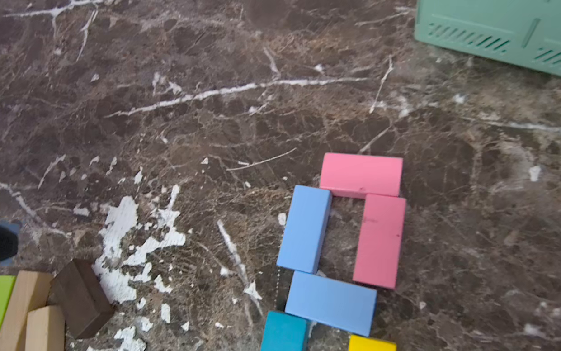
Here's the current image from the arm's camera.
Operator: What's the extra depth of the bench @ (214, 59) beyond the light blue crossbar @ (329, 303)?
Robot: About 140 mm.
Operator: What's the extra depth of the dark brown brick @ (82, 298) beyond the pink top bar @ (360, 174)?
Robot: About 41 mm.
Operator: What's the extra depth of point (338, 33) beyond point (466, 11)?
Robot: About 79 mm.
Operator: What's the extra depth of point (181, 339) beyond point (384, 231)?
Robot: About 36 mm.
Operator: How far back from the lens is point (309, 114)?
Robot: 279 mm or so.
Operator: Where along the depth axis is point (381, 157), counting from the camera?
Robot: Maybe 242 mm.
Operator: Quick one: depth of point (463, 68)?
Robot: 246 mm or so.
